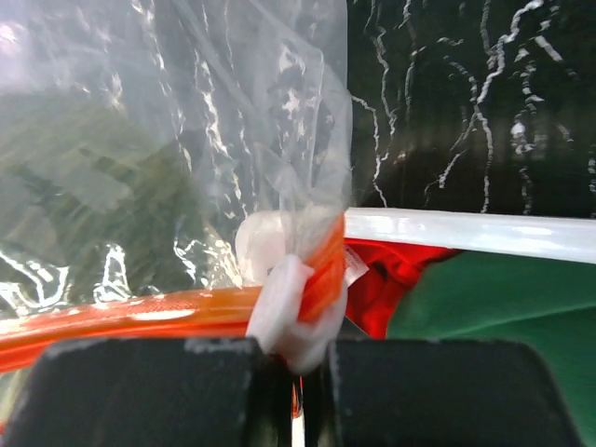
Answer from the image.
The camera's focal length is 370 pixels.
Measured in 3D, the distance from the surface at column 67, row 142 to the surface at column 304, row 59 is 0.31 metres.
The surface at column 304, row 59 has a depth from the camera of 0.28 metres.
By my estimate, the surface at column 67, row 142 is 0.42 metres from the camera.
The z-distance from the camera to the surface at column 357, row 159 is 0.29 metres.
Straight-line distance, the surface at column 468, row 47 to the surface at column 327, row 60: 0.10 metres.
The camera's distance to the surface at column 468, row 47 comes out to 0.22 metres.
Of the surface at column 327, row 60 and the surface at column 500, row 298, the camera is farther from the surface at column 327, row 60.
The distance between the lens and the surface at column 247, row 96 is 0.33 metres.
